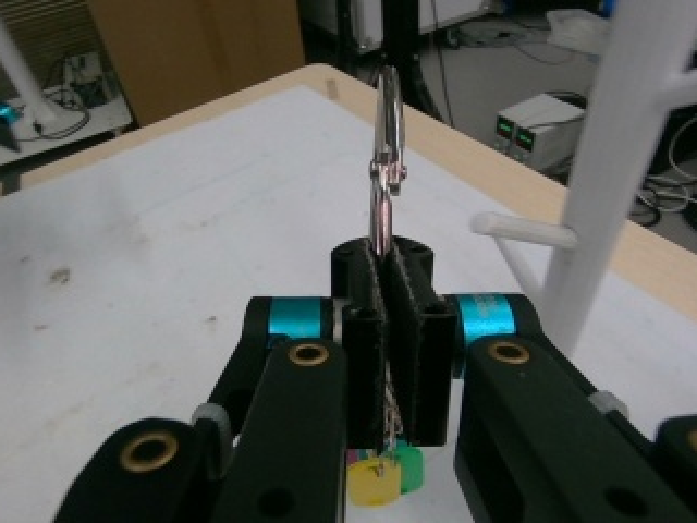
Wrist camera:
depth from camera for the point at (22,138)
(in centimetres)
About 184.9 centimetres.
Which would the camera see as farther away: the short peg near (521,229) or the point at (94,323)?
The point at (94,323).
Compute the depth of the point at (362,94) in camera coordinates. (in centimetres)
About 61.2 centimetres.
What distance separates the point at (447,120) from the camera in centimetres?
About 178.0 centimetres.
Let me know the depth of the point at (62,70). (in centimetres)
About 207.0 centimetres.
